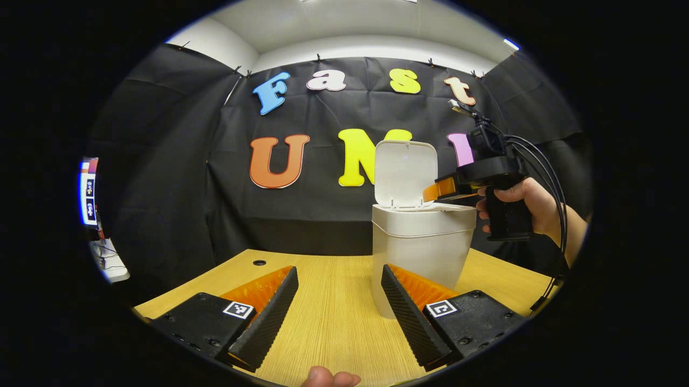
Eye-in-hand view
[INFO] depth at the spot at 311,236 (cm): 67
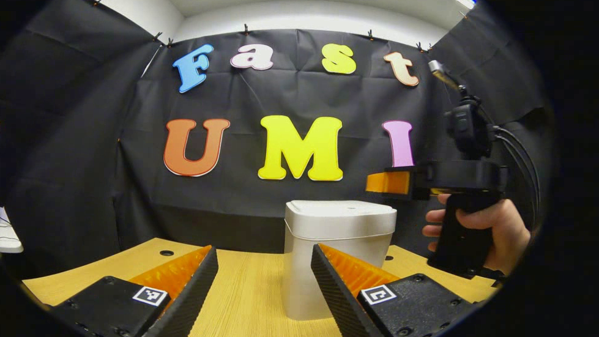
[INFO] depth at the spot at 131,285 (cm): 5
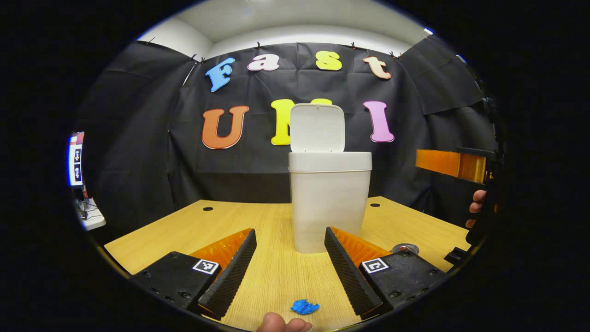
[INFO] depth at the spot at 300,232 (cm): 31
